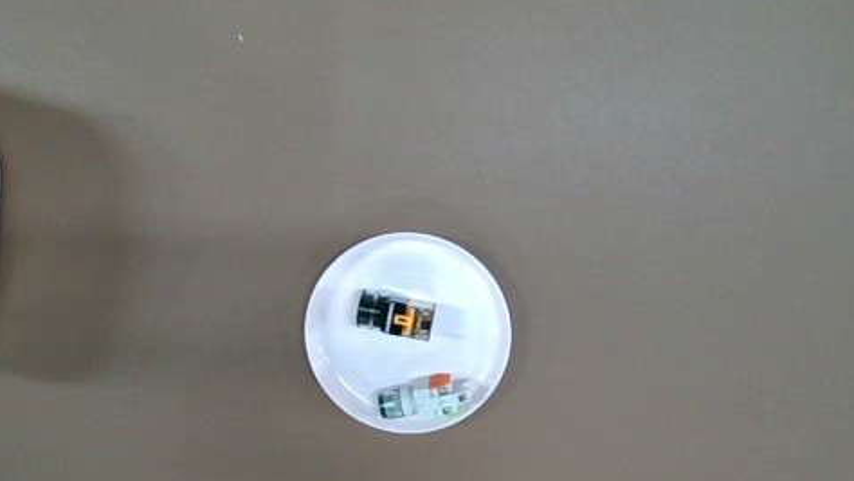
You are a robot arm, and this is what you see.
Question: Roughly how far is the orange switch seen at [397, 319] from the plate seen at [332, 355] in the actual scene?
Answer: 7.1 centimetres.

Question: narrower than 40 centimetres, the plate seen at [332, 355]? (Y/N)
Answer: Y.

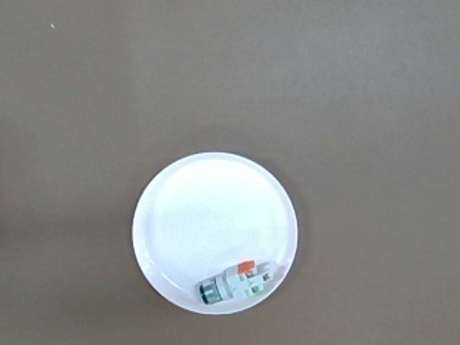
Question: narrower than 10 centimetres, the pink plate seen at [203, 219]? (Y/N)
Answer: N.

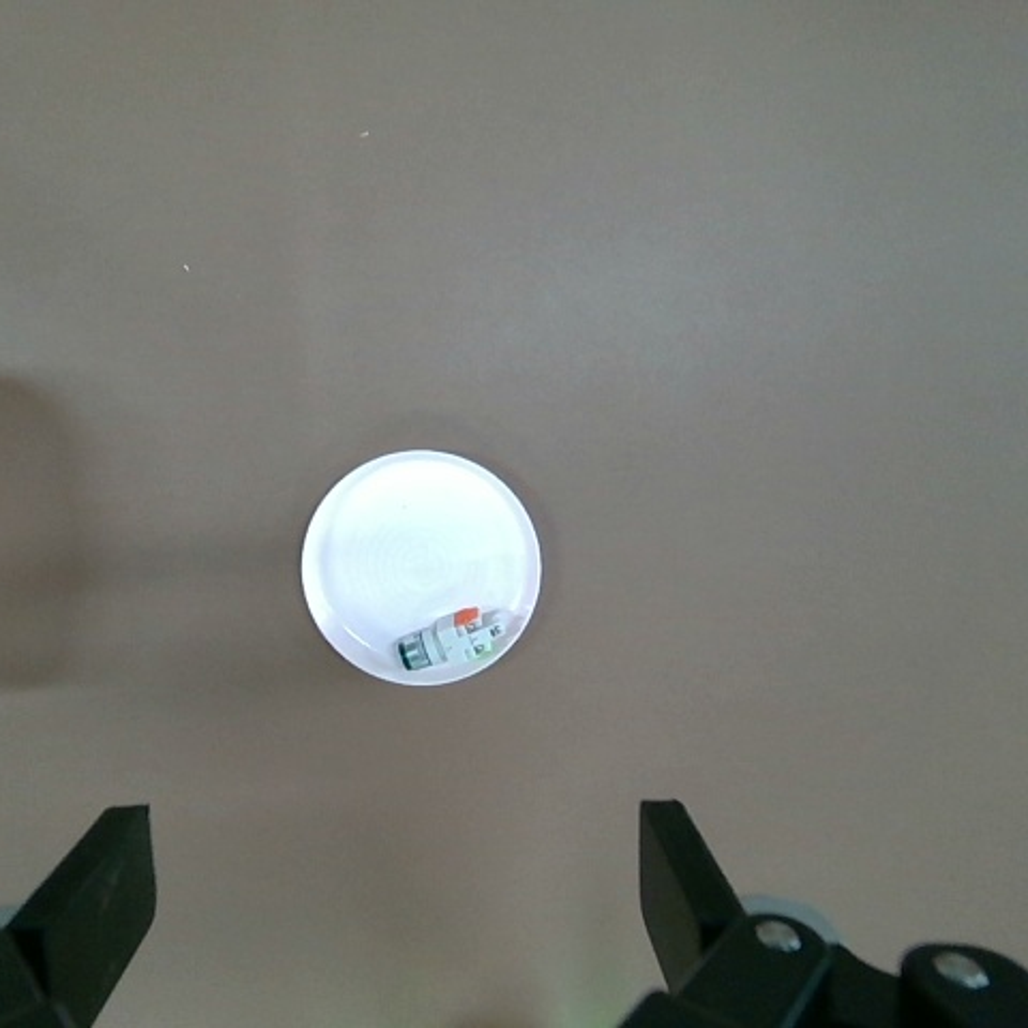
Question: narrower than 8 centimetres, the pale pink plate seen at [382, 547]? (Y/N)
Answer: N.

